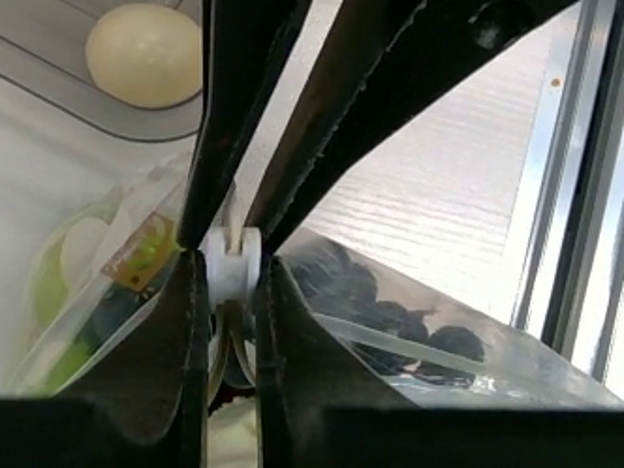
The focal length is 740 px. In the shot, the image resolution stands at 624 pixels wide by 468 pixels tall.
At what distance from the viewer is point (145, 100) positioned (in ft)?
1.064

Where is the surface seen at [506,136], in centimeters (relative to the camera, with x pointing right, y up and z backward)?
(9.9, 5.1, -38.1)

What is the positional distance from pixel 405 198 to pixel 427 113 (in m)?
0.045

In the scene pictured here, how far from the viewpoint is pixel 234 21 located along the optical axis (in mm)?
109

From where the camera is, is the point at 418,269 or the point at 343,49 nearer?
the point at 343,49

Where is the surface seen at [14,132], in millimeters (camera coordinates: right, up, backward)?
(-148, 50, -351)

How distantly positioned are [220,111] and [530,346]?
285 millimetres

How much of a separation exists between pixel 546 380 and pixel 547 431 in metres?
0.353

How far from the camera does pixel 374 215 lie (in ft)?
1.214

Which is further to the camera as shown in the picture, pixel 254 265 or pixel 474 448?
pixel 254 265

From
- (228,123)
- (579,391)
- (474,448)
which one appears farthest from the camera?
(579,391)

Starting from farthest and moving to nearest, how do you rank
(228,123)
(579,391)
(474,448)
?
(579,391) > (228,123) > (474,448)

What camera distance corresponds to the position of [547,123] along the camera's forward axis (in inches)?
15.14

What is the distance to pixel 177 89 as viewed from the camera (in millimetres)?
326

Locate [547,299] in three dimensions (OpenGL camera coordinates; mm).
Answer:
(117, -32, -379)

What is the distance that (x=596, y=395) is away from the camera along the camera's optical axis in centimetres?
37.1

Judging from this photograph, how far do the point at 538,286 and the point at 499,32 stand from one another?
291 millimetres

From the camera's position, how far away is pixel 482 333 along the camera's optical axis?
36.3 centimetres

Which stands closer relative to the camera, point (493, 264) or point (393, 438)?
point (393, 438)

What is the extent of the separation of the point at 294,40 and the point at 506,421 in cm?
8.8

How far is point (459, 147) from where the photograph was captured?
0.378m

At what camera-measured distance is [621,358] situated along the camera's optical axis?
1.241ft

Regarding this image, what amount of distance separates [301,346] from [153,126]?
0.917 feet
